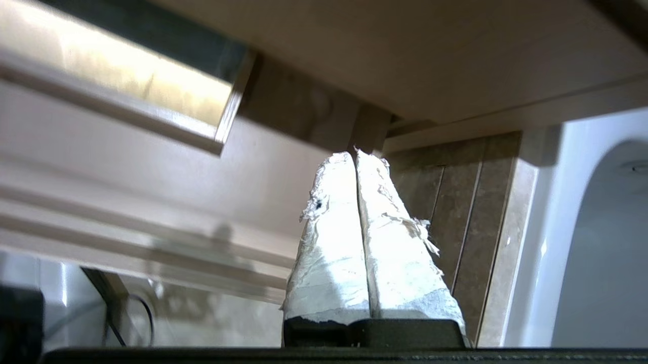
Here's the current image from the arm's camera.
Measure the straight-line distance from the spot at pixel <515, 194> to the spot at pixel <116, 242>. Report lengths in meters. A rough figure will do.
about 0.65 m

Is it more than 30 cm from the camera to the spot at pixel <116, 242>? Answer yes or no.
yes

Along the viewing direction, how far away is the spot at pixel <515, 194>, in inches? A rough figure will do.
about 18 in

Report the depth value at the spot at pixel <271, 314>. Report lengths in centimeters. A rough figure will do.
about 90 cm

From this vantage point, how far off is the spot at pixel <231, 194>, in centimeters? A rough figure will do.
about 62 cm

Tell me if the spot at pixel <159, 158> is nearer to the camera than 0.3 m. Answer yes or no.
no

